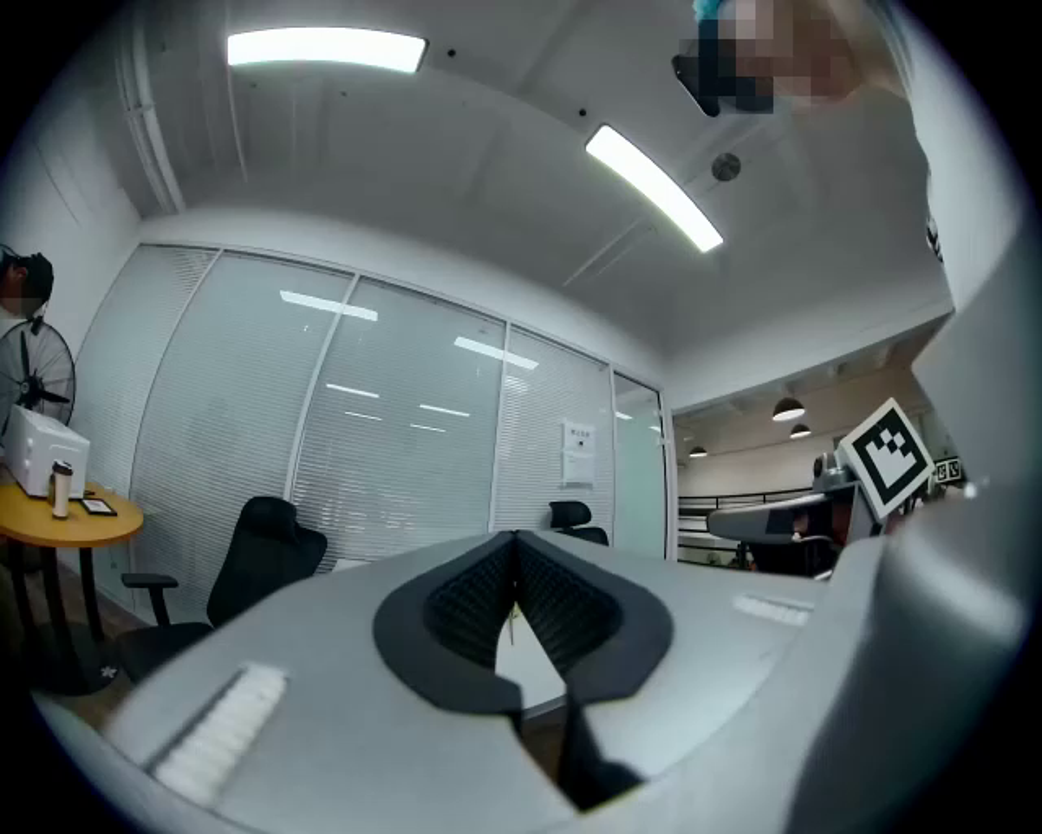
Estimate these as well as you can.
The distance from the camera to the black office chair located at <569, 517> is 1493 mm.
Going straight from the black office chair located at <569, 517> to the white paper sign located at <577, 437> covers 621 mm.
